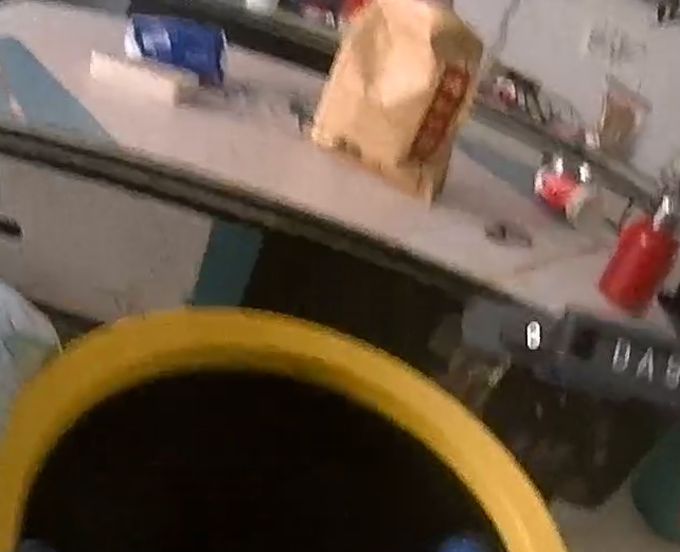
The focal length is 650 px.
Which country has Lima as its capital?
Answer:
Lima is the capital of Peru.
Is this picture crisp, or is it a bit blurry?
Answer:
It is rather blurry, with soft edges and little fine detail.
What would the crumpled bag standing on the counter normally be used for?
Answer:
It is normally used for carrying things such as food or shopping.
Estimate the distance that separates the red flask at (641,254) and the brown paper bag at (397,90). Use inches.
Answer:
Approximately 15.3 inches.
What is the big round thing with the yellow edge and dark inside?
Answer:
A bin or bucket
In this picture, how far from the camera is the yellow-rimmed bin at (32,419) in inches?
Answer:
Roughly 9.2 inches from the viewpoint.
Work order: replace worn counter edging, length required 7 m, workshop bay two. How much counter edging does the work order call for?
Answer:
The work order calls for 7 m of counter edging.
